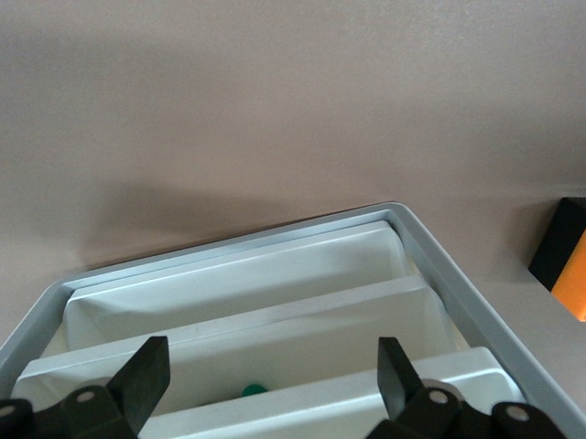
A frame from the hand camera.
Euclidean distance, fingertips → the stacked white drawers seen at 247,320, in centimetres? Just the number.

5.2

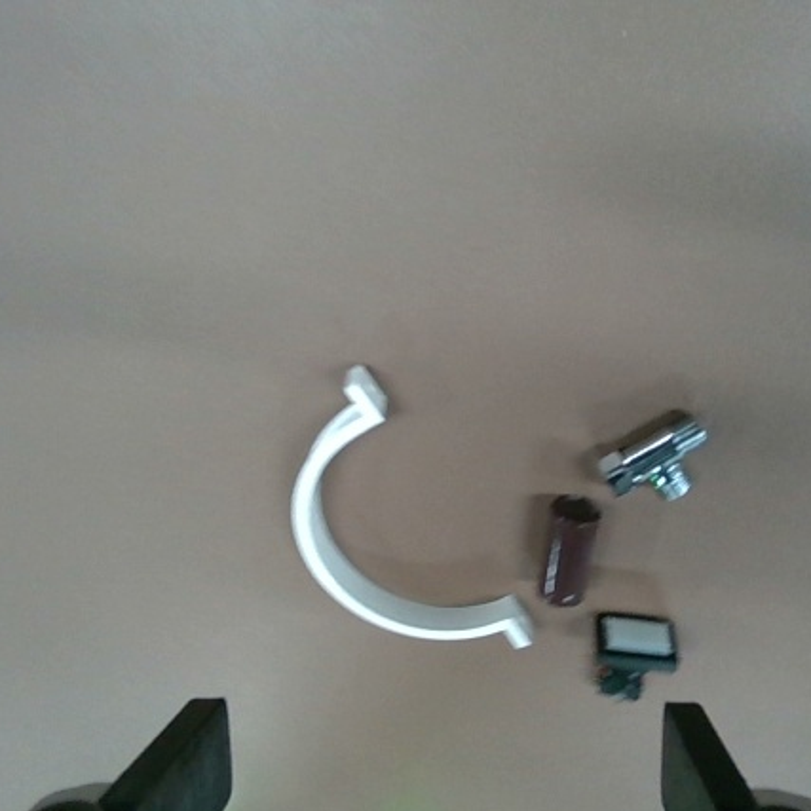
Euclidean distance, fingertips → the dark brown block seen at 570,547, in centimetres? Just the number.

26.1

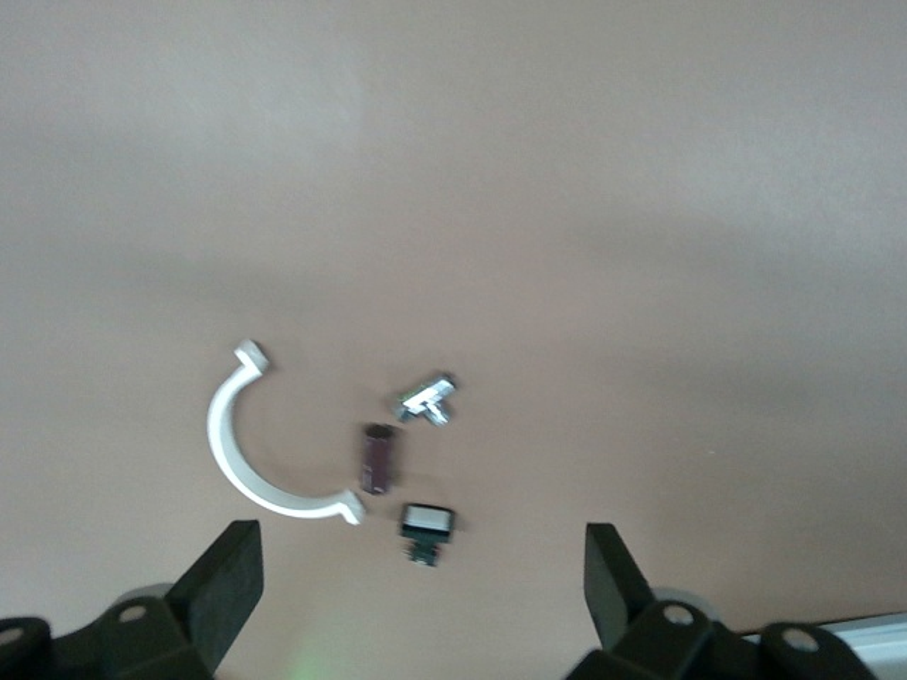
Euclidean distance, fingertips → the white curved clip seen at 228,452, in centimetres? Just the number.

42.2

